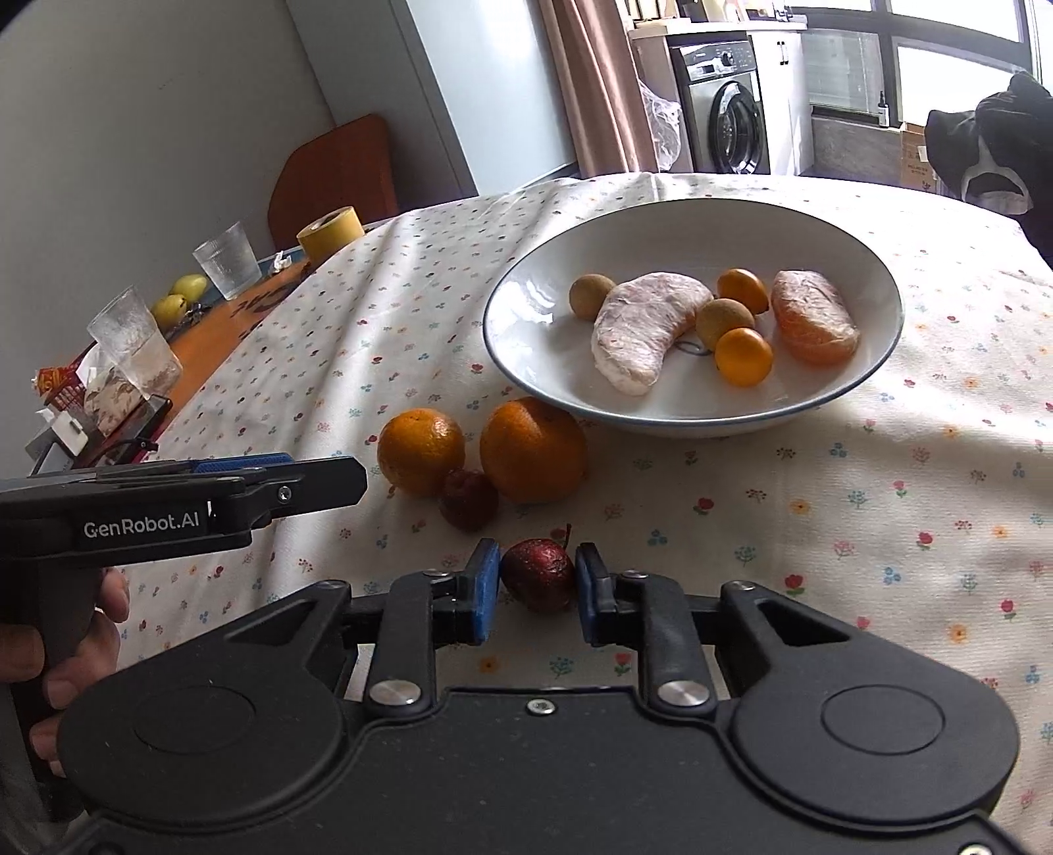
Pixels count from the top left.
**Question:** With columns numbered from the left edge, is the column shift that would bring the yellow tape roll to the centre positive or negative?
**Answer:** positive

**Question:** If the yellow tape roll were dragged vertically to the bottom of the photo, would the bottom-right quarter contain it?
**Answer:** no

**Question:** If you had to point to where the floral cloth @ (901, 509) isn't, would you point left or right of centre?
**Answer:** left

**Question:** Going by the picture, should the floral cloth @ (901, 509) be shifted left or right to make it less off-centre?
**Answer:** left

